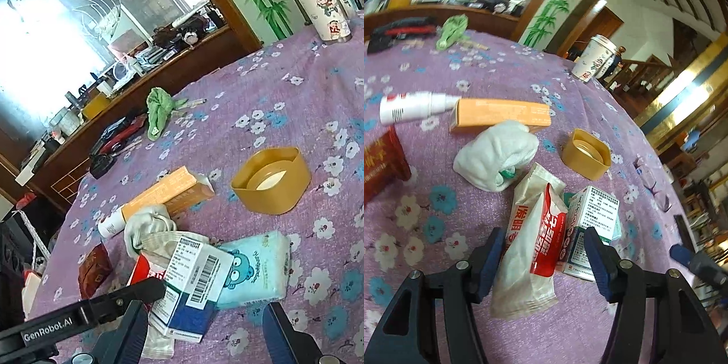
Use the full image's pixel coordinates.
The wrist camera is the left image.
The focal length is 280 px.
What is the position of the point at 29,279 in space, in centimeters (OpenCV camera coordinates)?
(-64.7, 37.4, 98.3)

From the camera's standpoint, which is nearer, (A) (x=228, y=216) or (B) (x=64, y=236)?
(A) (x=228, y=216)

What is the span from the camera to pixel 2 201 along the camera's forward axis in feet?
5.25

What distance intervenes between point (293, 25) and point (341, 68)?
63.9 cm

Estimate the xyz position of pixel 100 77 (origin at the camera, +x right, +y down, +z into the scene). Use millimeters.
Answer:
(-322, -425, 1019)

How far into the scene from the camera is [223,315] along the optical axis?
7.88 inches

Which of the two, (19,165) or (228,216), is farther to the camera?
(19,165)

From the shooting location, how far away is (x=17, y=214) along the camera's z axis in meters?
1.17

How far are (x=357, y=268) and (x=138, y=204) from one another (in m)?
0.24

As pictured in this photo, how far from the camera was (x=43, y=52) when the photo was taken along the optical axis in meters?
1.19

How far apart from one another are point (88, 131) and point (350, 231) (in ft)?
3.24

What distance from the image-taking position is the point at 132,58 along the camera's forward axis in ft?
2.93

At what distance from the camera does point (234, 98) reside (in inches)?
19.91

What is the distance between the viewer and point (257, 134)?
36.5cm

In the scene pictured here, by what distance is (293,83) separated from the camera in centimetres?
41.5

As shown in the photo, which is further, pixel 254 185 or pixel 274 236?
pixel 254 185

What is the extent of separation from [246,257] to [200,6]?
885 mm

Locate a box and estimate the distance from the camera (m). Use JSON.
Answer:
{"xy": [191, 289], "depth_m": 0.187}
